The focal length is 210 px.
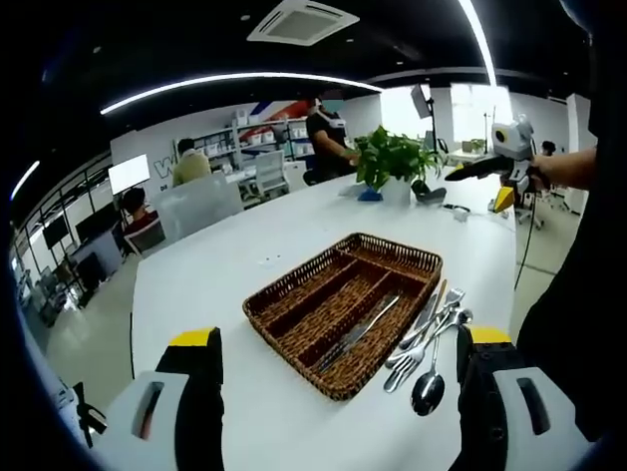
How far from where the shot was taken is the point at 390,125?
494.4cm

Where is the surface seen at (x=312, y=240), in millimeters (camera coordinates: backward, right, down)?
(-669, -3, 17)

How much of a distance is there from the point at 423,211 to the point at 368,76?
5437 mm

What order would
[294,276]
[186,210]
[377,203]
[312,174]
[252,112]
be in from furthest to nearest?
[252,112], [312,174], [186,210], [377,203], [294,276]

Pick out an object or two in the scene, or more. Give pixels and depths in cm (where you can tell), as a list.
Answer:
- green potted plant (392,160): 71.7 cm
- white table (212,274): 57.8 cm
- brown woven wicker tray (292,297)

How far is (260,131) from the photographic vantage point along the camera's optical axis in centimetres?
496.0

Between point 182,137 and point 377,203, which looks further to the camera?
point 182,137

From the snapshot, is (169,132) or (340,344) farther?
(169,132)

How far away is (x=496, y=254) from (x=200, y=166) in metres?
2.464

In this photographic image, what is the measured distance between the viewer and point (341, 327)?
31.8 cm

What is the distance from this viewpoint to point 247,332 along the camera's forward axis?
14.34 inches

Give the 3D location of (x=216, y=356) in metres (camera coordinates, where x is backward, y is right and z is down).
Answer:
(-0.089, -0.052, 0.062)

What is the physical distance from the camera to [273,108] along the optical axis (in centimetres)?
500.5

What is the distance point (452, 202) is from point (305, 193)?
80.9cm

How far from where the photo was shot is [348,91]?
5.192m

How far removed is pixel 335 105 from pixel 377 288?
1.655 metres

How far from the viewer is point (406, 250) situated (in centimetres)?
45.7

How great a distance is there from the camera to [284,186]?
3.035 metres
